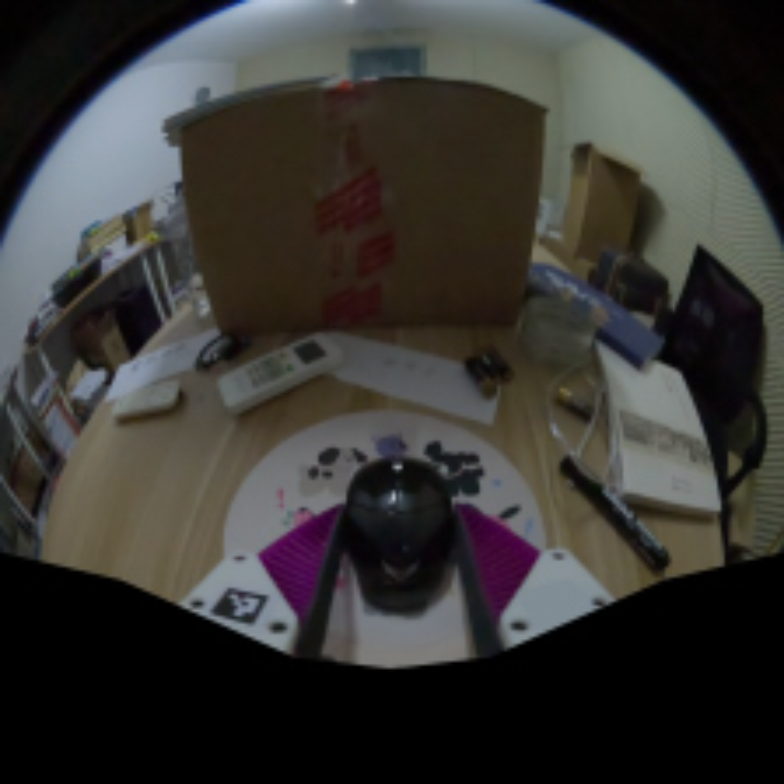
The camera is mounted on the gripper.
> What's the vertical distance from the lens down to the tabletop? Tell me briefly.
The lens's height over the tabletop is 21 cm.
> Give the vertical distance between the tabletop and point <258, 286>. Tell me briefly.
Point <258, 286> is 7 cm above the tabletop.
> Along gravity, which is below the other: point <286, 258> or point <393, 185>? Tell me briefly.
Of point <286, 258> and point <393, 185>, point <286, 258> is lower.
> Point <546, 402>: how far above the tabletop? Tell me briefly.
Point <546, 402> is 0 cm above the tabletop.
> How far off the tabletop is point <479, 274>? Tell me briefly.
Relative to the tabletop, the height of point <479, 274> is 8 cm.
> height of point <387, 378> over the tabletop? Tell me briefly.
Point <387, 378> is 0 cm above the tabletop.
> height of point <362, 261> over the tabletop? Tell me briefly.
Point <362, 261> is 9 cm above the tabletop.
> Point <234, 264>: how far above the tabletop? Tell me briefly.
Measured up from the tabletop, point <234, 264> is at 11 cm.
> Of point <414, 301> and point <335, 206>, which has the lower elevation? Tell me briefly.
Of point <414, 301> and point <335, 206>, point <414, 301> is lower.
